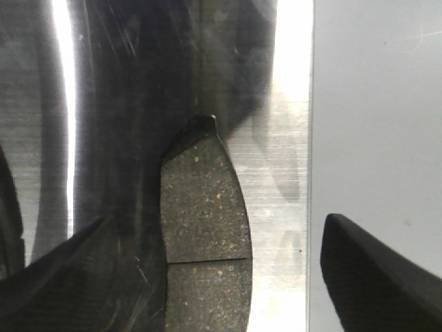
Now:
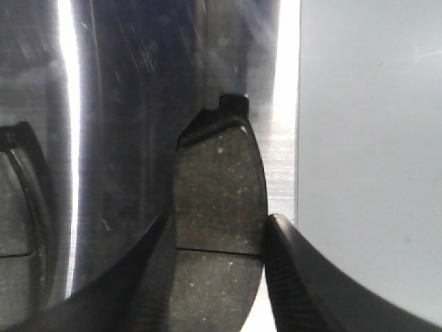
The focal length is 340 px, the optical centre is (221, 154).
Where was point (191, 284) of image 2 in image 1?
moved
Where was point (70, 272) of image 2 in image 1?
hidden
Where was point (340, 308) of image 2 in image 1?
on the gripper
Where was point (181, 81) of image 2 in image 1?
[169, 65]
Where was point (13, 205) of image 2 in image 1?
out of view
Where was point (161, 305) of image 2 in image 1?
on the gripper
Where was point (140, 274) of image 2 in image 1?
on the gripper
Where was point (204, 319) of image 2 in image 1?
out of view
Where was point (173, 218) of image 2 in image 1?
on the gripper
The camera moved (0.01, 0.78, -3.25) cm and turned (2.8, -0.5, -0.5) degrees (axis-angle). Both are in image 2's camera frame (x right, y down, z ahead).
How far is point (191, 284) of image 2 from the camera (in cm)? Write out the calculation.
In image 1: it moved, so can't triangulate
Estimated depth: about 11.6 cm
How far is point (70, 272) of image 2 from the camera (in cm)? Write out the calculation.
In image 1: hidden, so can't triangulate
Estimated depth: about 20.1 cm
